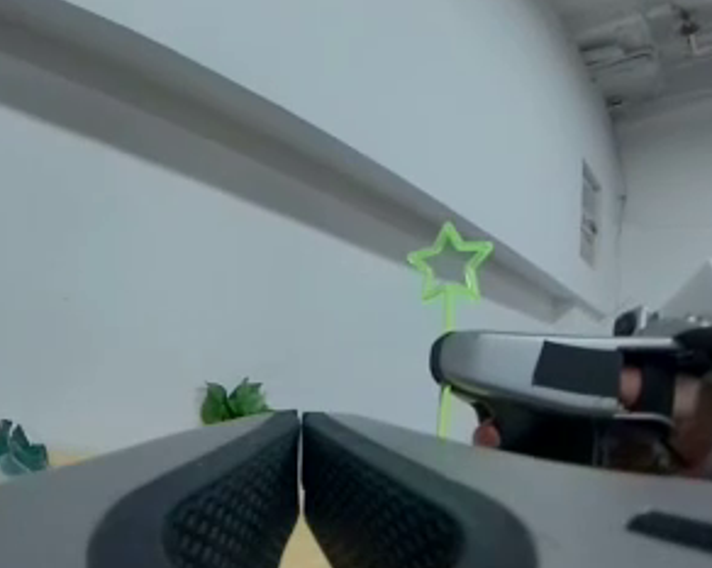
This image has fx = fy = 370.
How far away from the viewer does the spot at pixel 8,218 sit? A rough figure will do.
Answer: It's 471mm away.
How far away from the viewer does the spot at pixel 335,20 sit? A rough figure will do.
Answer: It's 716mm away.
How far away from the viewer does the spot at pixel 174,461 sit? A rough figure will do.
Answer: It's 74mm away.
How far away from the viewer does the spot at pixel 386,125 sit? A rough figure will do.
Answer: It's 841mm away.
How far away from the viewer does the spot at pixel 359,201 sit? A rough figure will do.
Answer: It's 1012mm away.
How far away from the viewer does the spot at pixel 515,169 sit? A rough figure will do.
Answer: It's 1326mm away.
